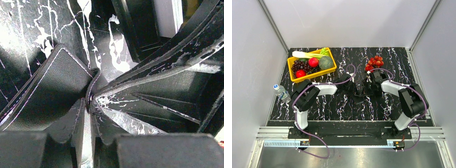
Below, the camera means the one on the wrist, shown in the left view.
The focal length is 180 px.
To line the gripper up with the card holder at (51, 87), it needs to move 2.5 cm to the left.
